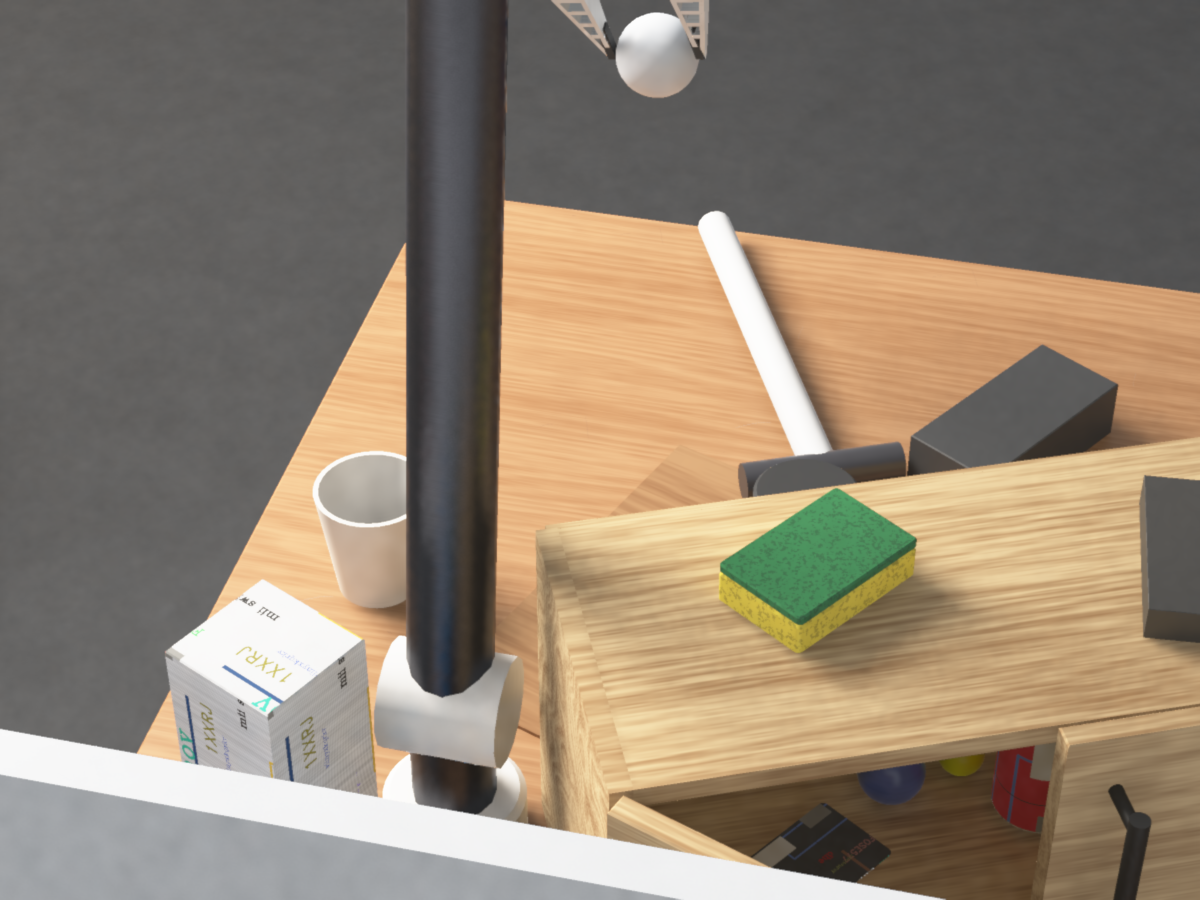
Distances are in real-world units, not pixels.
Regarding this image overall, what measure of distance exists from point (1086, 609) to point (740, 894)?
51.2cm

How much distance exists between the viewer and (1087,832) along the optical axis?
1259mm

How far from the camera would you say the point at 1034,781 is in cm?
140.7

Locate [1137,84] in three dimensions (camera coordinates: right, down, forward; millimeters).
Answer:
(749, -509, 3490)

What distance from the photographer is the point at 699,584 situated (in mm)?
1305

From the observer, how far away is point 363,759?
1.334 metres

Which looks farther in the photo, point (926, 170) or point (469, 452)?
point (926, 170)

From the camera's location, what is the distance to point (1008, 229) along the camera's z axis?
321.5cm

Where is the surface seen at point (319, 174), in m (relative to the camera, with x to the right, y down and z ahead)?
(-0.371, -0.365, 3.316)

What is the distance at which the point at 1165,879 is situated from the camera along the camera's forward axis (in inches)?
51.02

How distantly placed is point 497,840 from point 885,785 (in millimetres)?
623

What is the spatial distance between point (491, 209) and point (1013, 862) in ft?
1.622

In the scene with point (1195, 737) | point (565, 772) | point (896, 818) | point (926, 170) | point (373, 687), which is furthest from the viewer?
point (926, 170)

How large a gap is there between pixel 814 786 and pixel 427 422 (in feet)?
1.160

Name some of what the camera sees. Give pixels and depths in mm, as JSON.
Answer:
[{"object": "cup", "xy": [356, 544], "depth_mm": 1561}, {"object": "card", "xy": [824, 847], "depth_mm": 1429}]

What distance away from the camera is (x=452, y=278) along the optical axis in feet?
4.052

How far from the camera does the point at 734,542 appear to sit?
133.0 centimetres
